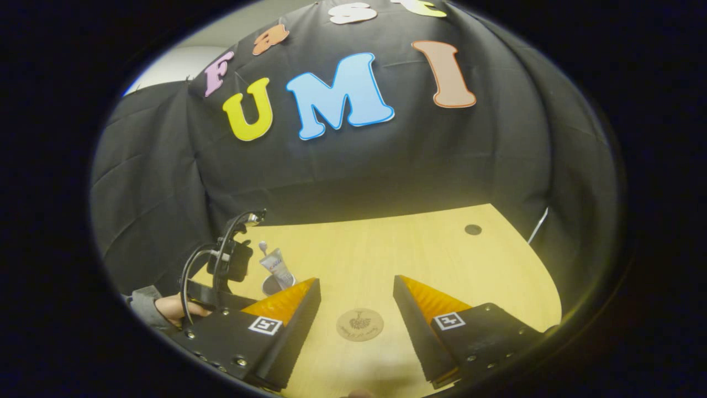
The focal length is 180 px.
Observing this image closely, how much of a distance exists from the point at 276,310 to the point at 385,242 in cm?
44.9

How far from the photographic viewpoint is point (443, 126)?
1.475 feet

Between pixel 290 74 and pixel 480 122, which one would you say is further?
pixel 290 74

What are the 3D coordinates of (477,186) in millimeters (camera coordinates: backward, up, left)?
(-509, 71, -428)

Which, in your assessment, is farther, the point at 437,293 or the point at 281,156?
the point at 281,156

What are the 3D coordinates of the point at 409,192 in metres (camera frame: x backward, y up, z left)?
(-0.588, 0.047, -0.190)

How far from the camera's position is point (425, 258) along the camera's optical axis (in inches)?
15.96

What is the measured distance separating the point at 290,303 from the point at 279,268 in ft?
0.766

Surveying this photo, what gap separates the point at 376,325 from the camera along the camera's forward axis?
0.856ft

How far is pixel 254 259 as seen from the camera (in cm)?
53.4

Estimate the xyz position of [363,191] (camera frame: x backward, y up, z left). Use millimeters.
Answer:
(-635, 51, -33)

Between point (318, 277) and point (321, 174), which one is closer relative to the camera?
point (318, 277)

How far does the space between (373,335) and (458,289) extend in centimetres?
20.2

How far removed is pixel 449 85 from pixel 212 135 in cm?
114.4

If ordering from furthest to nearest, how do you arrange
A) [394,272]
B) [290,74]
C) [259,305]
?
[290,74], [394,272], [259,305]

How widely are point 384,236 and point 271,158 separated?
57.5 cm

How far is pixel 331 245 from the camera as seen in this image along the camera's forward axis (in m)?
0.552

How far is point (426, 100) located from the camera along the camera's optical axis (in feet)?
1.390

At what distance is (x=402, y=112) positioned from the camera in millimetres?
466

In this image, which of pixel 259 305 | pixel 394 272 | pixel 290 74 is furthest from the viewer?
pixel 290 74

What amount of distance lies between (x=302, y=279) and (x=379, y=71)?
74.1cm

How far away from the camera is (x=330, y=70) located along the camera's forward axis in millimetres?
455

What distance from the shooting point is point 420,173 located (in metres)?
0.547
